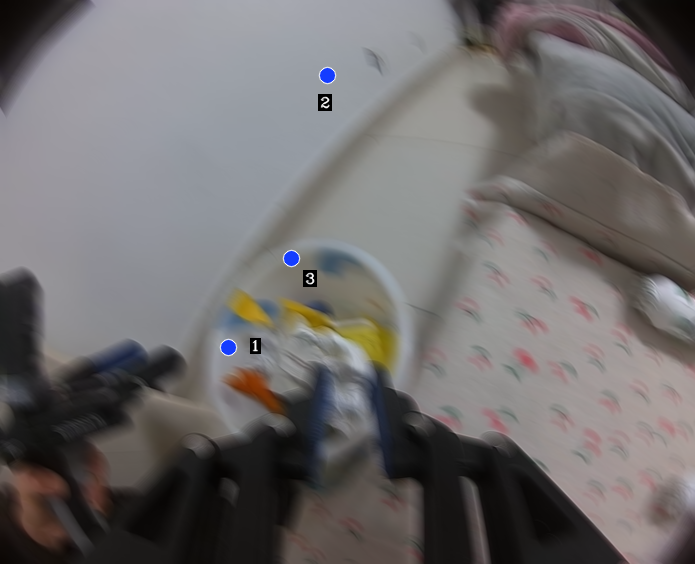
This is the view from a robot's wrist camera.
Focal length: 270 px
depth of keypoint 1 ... 24.3 centimetres
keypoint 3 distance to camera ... 24.7 centimetres
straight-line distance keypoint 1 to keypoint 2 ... 79.0 centimetres
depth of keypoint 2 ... 57.1 centimetres
